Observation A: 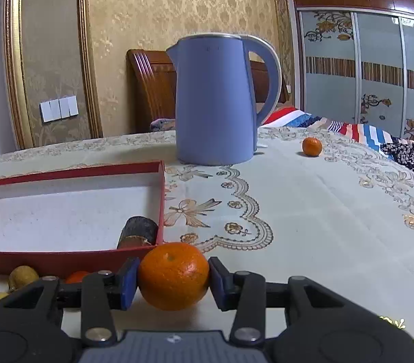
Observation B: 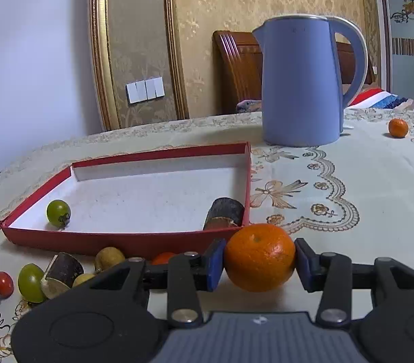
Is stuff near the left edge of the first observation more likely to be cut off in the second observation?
No.
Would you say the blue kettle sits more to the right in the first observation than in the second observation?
No.
